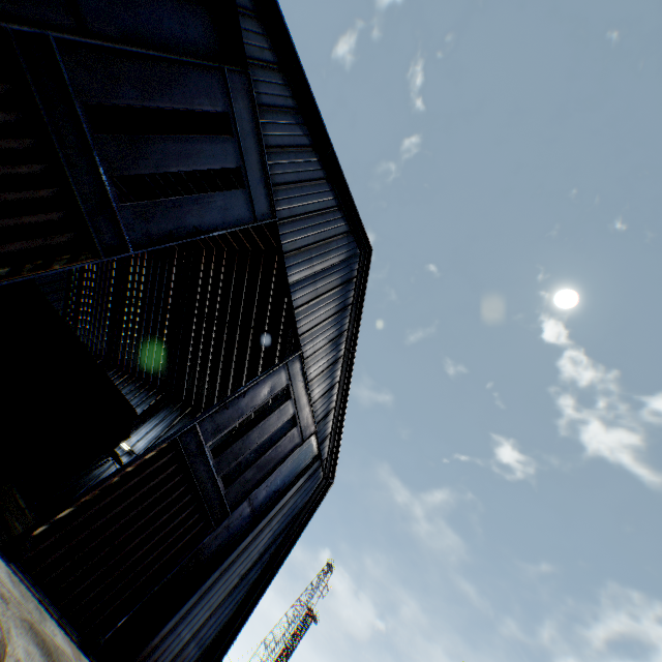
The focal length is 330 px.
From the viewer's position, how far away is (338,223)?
1593 centimetres

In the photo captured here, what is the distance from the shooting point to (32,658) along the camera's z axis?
5352mm

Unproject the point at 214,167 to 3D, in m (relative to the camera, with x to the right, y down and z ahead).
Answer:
(-3.62, -5.10, 10.30)

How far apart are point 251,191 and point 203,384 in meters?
19.0

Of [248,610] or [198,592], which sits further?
[248,610]

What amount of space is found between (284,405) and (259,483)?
3.37 metres

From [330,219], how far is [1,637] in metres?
15.1

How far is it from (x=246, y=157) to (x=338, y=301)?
25.9 ft

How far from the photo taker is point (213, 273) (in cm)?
2642

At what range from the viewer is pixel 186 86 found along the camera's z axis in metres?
9.27

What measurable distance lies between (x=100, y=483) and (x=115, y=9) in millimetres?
12276

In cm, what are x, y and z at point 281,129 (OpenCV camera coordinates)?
(-183, -751, 1235)

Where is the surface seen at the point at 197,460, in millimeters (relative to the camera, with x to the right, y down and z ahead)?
(-4622, 4480, 11422)

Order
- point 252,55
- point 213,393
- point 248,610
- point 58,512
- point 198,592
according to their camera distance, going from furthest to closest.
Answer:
point 213,393 → point 248,610 → point 198,592 → point 252,55 → point 58,512

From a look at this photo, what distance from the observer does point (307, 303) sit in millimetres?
15023

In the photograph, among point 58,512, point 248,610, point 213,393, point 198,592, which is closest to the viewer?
point 58,512

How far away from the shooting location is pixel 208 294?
2658 centimetres

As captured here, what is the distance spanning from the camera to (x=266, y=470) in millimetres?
14281

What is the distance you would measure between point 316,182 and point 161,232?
734 cm

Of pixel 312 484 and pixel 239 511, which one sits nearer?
pixel 239 511

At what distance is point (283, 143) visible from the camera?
1252 cm

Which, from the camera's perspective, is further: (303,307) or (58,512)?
(303,307)

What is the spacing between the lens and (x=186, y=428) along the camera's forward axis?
10844mm
